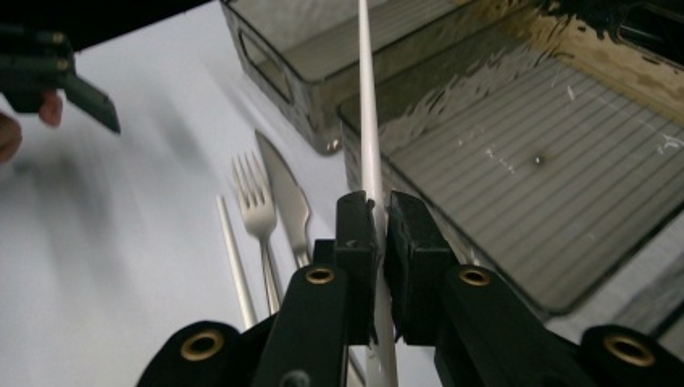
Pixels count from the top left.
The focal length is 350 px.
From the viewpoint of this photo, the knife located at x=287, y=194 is 26.5 centimetres away.
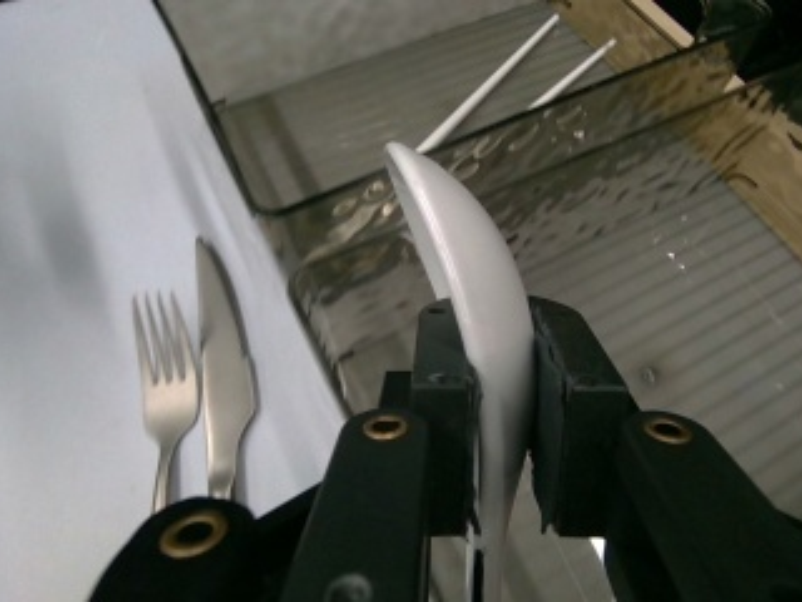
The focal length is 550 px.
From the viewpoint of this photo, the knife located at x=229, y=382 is 24.0 centimetres away.
